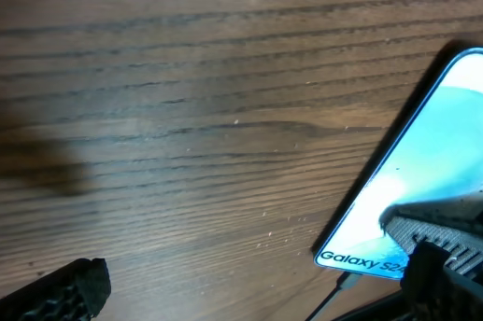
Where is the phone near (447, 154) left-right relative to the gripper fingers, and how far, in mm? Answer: 102 millimetres right.
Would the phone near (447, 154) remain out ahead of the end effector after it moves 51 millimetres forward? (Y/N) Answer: Y.
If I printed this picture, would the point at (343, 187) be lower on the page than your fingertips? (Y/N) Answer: N.
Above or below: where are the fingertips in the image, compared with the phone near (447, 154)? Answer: Below.
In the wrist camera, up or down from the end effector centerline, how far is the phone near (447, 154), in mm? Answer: 12 millimetres up.
